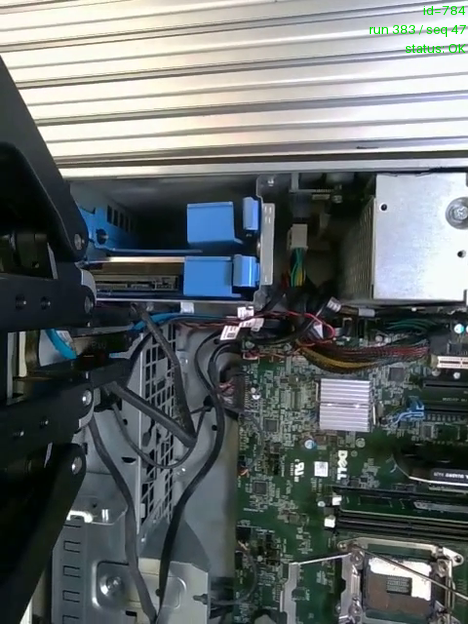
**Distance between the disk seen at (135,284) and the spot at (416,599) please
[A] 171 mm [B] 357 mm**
[B]

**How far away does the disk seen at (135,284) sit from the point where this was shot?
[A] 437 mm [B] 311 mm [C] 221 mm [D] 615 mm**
[C]

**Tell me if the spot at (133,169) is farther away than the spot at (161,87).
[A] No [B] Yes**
[A]

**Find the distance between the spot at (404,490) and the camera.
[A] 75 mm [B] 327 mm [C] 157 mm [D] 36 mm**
[B]

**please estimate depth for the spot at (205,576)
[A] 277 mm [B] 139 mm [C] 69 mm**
[A]

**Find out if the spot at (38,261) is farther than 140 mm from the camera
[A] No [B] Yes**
[A]

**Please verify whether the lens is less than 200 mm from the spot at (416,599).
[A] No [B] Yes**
[A]

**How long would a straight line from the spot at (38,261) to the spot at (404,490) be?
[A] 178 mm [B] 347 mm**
[B]

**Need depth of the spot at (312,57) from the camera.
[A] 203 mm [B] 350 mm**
[B]

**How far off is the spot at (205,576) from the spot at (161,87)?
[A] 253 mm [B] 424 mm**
[B]

